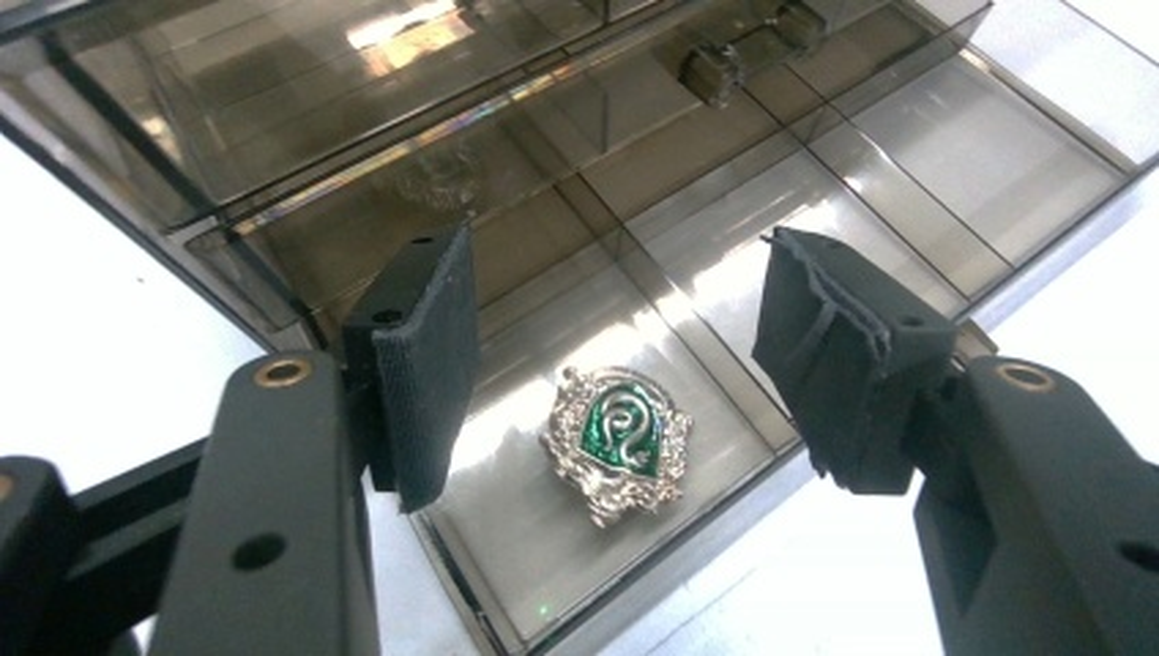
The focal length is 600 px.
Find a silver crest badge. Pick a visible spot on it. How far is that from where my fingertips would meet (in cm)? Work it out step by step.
Where the fingertips would meet: pixel (605, 302), depth ≈ 10.8 cm
Silver crest badge: pixel (613, 441), depth ≈ 14.1 cm
Ahead = object depth - fingertip depth = 14.1 - 10.8 = 3.3 cm
Right of the fingertips ≈ 0.3 cm
Down from the fingertips ≈ 3.1 cm
Total distance = √(ahead² + right² + down²) = √(3.3² + 0.3² + 3.1²) = 4.5 cm
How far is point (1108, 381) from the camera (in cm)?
15.2
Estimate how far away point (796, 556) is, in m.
0.133
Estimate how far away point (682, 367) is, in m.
0.152
